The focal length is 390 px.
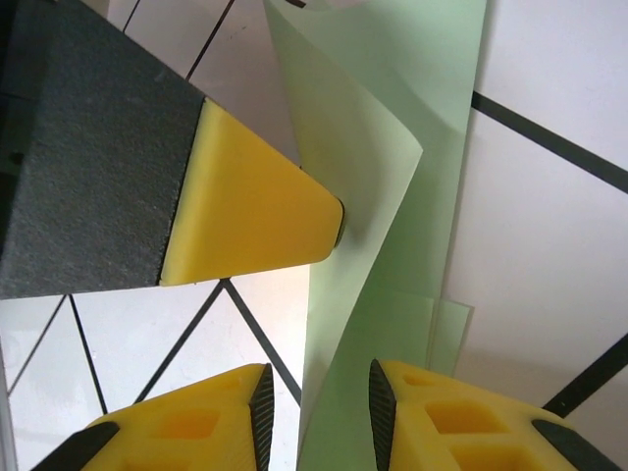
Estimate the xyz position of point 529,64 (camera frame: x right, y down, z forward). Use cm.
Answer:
(5.5, -4.5, 9.8)

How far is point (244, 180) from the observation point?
0.074 meters

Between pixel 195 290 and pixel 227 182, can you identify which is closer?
pixel 227 182

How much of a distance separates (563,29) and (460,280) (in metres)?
0.067

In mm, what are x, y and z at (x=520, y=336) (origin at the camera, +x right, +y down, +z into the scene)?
(48, 22, 89)

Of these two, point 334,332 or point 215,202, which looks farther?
point 334,332

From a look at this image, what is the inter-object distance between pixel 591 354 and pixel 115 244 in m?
0.097

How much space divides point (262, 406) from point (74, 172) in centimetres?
6.0

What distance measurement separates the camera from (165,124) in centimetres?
6.6

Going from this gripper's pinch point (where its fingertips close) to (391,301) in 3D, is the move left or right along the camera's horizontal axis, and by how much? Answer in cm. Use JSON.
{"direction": "right", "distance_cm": 2.0}

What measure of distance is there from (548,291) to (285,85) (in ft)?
0.380

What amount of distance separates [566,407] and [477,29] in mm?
99

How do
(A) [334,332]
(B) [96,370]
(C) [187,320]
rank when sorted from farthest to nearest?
(B) [96,370], (C) [187,320], (A) [334,332]

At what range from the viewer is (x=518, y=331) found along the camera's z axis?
0.294 feet

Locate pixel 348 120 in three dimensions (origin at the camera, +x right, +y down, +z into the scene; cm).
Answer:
(1.2, -4.0, 12.9)

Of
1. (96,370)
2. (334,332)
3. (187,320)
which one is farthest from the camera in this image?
(96,370)

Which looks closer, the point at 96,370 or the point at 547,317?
the point at 547,317

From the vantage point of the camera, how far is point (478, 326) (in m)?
0.095

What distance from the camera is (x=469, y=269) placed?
99 mm

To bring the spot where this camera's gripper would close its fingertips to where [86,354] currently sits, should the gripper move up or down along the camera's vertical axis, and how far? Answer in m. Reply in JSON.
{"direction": "down", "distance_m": 0.028}

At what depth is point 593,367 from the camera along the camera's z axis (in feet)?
0.264

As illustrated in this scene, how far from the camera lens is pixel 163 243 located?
2.72 inches

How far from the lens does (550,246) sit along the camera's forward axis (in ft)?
0.291

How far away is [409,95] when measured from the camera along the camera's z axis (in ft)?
0.385

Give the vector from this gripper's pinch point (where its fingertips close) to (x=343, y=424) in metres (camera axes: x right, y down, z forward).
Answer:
(0.007, 0.019, 0.019)

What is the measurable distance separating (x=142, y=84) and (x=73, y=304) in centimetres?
21.1

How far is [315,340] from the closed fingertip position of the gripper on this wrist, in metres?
0.030
